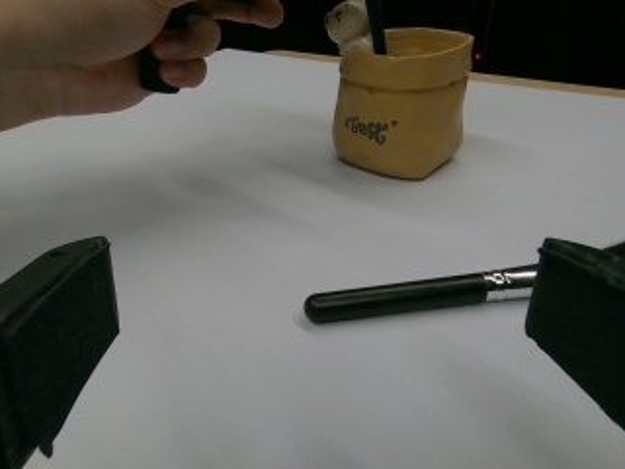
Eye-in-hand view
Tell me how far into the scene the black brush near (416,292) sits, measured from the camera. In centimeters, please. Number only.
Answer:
17.8
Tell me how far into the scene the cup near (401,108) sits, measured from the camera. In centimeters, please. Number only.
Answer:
25.0
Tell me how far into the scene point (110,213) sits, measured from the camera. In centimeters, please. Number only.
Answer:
27.0
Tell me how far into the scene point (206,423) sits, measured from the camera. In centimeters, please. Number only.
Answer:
14.5
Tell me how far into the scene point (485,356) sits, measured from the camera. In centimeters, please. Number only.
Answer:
16.2
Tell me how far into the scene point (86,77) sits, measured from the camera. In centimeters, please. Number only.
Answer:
21.9
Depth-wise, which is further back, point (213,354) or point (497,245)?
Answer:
point (497,245)
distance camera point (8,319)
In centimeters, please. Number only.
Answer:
5.7
